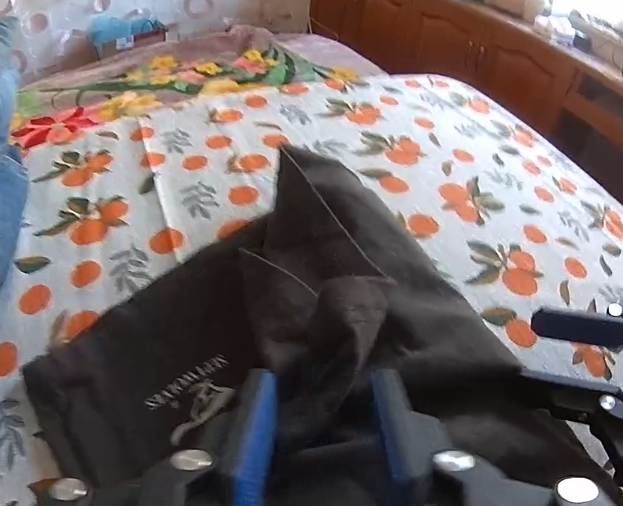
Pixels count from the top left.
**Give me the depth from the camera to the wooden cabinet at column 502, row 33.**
Close to 124.2cm.

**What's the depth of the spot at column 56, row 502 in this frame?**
It's about 5.9cm away.

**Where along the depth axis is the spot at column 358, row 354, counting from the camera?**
It's roughly 14.9cm from the lens.

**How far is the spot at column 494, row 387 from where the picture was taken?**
16.5cm from the camera.

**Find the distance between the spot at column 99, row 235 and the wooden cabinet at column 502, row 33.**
I get 151.5cm.

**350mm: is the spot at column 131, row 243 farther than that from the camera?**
No

